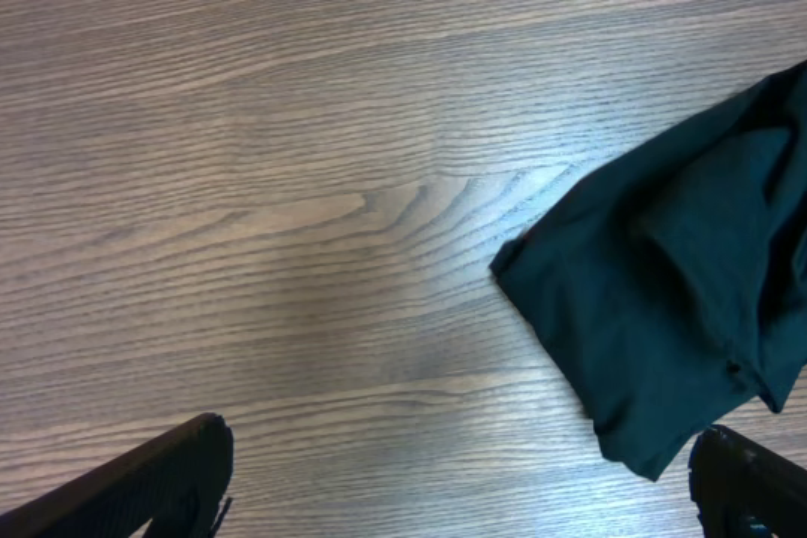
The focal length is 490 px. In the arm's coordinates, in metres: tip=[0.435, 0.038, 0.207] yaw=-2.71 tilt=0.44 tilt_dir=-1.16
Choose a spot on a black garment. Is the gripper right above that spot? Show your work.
Black garment: at (718, 263)
Where the gripper would land: (459, 318)
Gap right in the picture ≈ 0.115 m
Gap up in the picture ≈ 0.036 m
Picture right, in the arm's axes = (cos(yaw), sin(yaw)) = (cos(-2.71), sin(-2.71)) = (-0.908, -0.418)
Picture up, in the arm's axes = (-sin(yaw), cos(yaw)) = (0.418, -0.908)
Move = gap right × picture right + gap up × picture up = 0.115 × (-0.908, -0.418) + 0.036 × (0.418, -0.908) = (-0.089, -0.081) m
Goal = tip + move = (0.435, 0.038) + (-0.089, -0.081) = (0.346, -0.043) m
Length of the move = √((-0.089)² + (-0.081)²) = 0.120 m
Lined up (within 0.02 m)? 0.120 ≥ 0.02, so no
